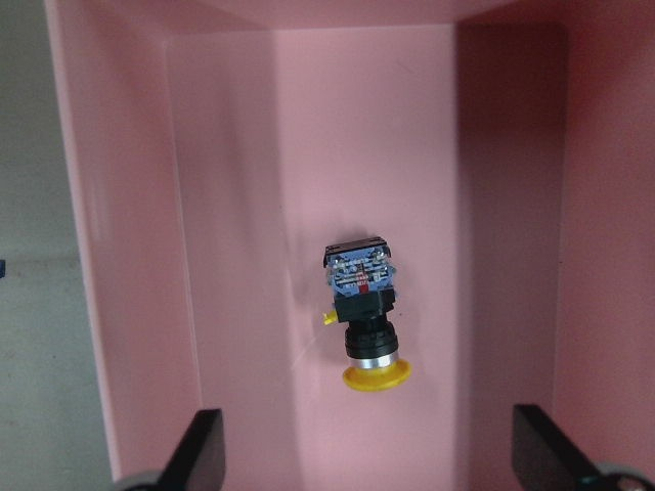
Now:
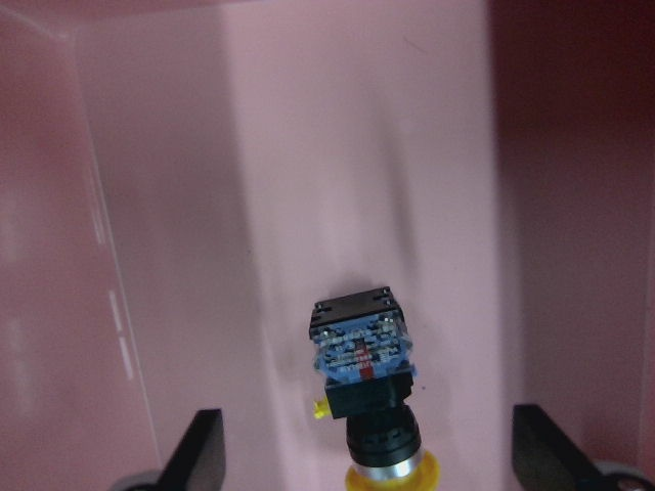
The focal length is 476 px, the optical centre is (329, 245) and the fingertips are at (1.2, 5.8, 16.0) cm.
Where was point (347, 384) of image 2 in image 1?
[350, 297]
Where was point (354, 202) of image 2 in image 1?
[358, 175]
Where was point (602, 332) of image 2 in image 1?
[528, 278]
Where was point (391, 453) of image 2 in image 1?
[377, 348]
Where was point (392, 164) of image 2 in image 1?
[386, 149]
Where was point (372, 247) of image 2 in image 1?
[368, 207]
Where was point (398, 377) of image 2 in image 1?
[385, 293]
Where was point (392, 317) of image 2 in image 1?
[383, 252]
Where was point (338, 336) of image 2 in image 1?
[345, 261]
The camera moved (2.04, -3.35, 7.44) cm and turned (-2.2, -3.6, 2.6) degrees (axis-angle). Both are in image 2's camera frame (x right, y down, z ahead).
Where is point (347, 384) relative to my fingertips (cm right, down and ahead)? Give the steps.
Match in image 1: (350, 297)
Lens distortion: small
With the camera's turn undone = (350, 297) rotated by (2.2, 3.6, -2.6) degrees = (382, 277)
Disparity in y = 277 - 384 = -107 px
Pixels from centre = 277 - 245 = 32 px
Depth = (focal length * move down - pixels from centre * move ahead) / disparity = (476 * (-3.35) - 32 * 7.44) / (-107) = (-1594.6 - 238.08) / (-107) = -1832.68 / (-107) = 17.1 cm
Right of the camera = (x - centre x) * depth / focal length = (347 - 329) * 17.1 / 476 = 0.6 cm
Down from the camera = (y - centre y) * depth / focal length = (384 - 245) * 17.1 / 476 = 5.0 cm
Offset = (right, down, depth) - fingertips = (0.6, 5.0, 17.1) - (1.2, 5.8, 16.0) = (-0.6, -0.8, 1.1) cm
Between the fingers? maybe
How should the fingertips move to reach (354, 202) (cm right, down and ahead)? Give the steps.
Match in image 1: (358, 175)
Lens distortion: small
With the camera's turn undone = (358, 175) rotated by (2.2, 3.6, -2.6) degrees = (385, 154)
Disparity in y = 154 - 202 = -48 px
Pixels from centre = 154 - 245 = -91 px
Depth = (focal length * move down - pixels from centre * move ahead) / disparity = (476 * (-3.35) - (-91) * 7.44) / (-48) = (-1594.6 - (-677.04)) / (-48) = -917.56 / (-48) = 19.1 cm
Right of the camera = (x - centre x) * depth / focal length = (354 - 329) * 19.1 / 476 = 1.0 cm
Down from the camera = (y - centre y) * depth / focal length = (202 - 245) * 19.1 / 476 = -1.7 cm
Offset = (right, down, depth) - fingertips = (1.0, -1.7, 19.1) - (1.2, 5.8, 16.0) = (-0.2, -7.5, 3.1) cm
Between the fingers? no
